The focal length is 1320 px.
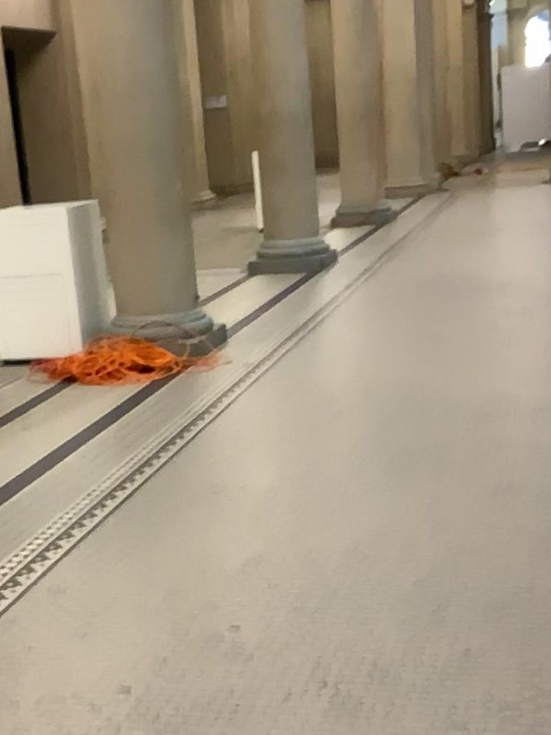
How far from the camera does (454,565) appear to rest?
13.9 feet

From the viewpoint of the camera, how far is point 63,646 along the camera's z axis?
383 centimetres

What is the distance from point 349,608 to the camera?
13.0ft

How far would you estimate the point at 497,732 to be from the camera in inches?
123
